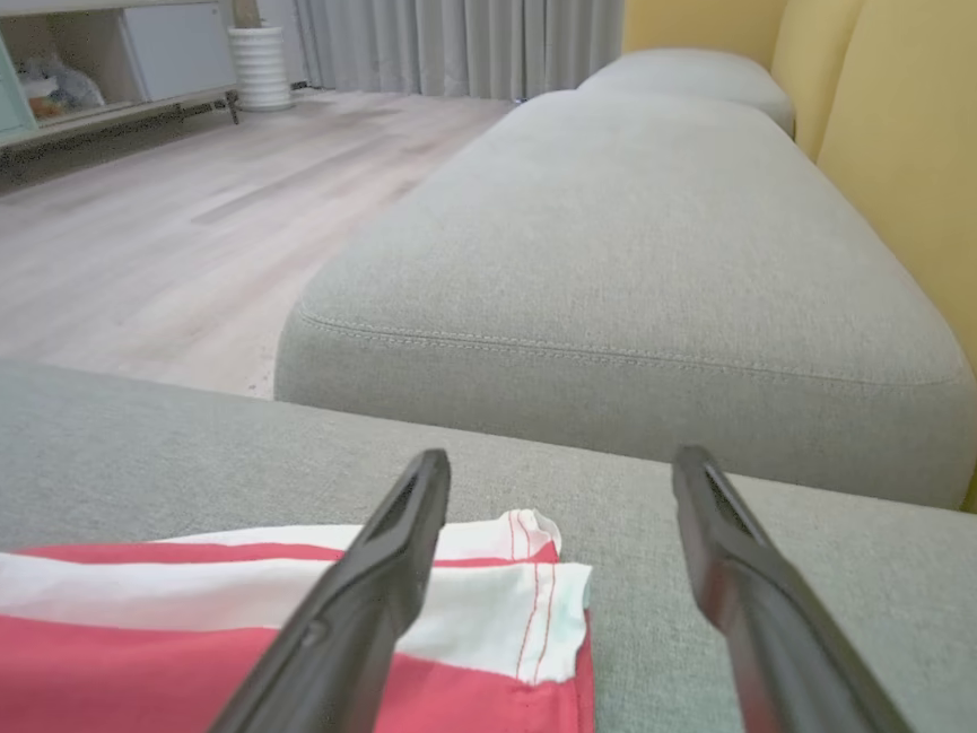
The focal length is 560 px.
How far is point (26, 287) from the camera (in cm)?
120.5
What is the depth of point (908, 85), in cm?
73.0
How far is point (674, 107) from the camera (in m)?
1.041
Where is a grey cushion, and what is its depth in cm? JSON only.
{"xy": [625, 293], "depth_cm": 43.0}
